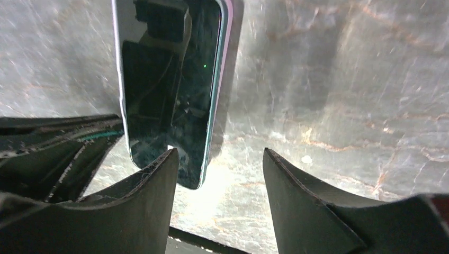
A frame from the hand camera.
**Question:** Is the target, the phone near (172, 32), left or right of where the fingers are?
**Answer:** Left.

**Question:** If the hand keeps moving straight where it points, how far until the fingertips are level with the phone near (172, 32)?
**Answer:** Roughly 53mm.

